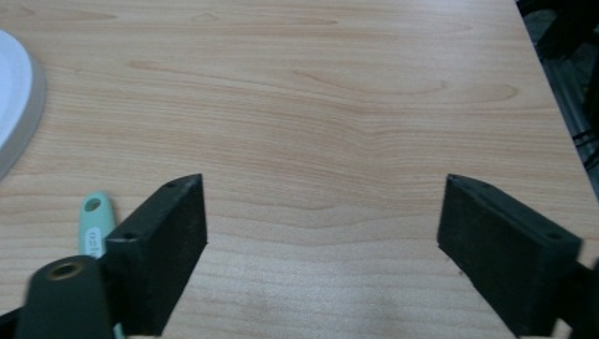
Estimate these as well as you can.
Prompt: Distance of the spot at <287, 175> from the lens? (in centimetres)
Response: It's about 17.0 cm away.

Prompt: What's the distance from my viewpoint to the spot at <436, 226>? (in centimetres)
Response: Approximately 15.3 cm.

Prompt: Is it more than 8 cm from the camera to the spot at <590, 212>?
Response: yes

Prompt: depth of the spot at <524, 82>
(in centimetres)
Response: Around 20.1 cm.

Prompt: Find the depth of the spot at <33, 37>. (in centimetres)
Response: That's 24.0 cm.

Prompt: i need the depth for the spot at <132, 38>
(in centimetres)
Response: I'd say 23.6 cm.

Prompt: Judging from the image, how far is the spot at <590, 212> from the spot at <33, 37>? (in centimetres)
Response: roughly 37.5 cm

